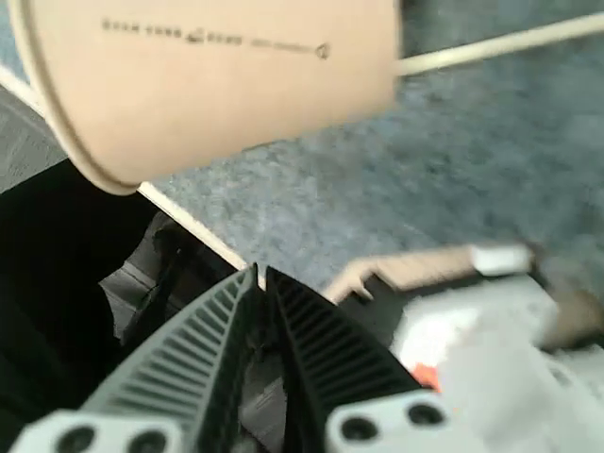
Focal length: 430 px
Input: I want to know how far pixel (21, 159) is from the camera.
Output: Pixel (21, 159) has a depth from the camera of 80.2 cm.
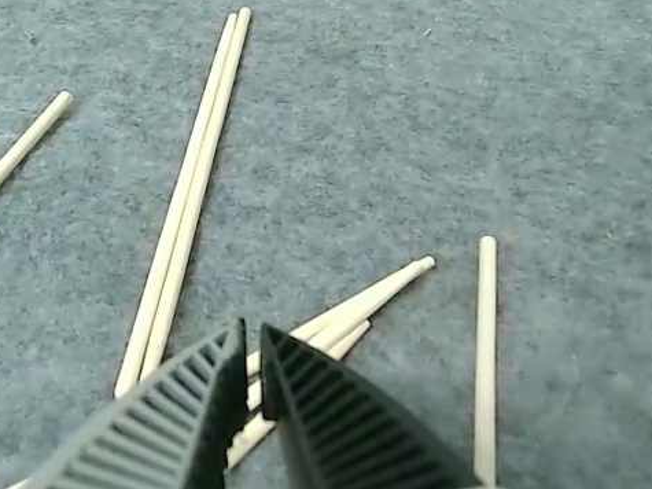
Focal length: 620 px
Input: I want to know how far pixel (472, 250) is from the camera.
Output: Pixel (472, 250) has a depth from the camera of 23.1 cm.
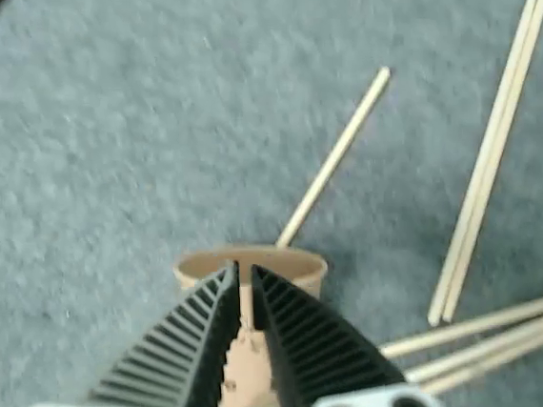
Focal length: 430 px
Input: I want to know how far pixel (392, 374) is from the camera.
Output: Pixel (392, 374) has a depth from the camera of 8.4 cm.
